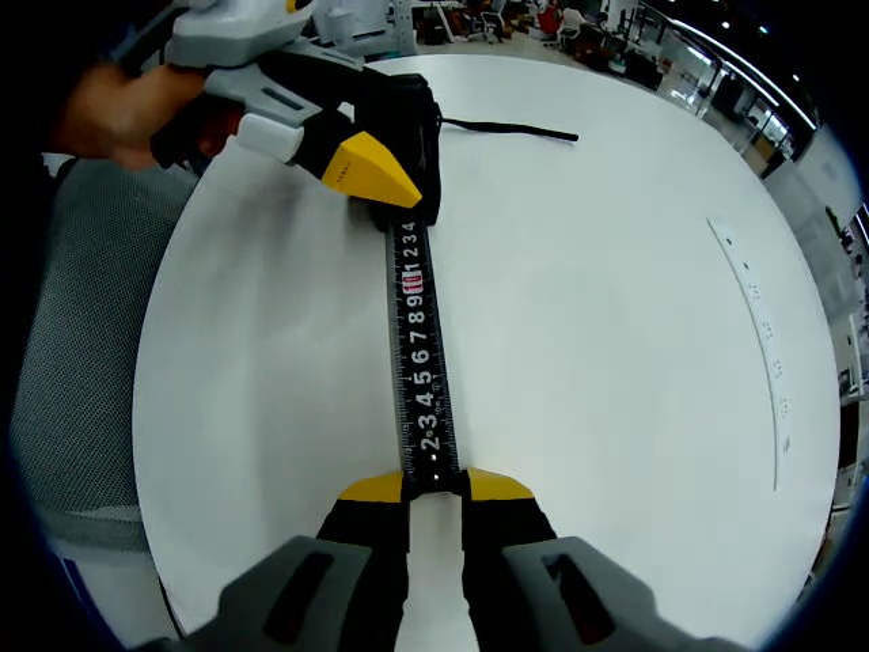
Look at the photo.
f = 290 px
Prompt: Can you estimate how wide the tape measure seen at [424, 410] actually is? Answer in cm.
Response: About 2.3 centimeters.

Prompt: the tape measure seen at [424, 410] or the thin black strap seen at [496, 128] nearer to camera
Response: The tape measure.

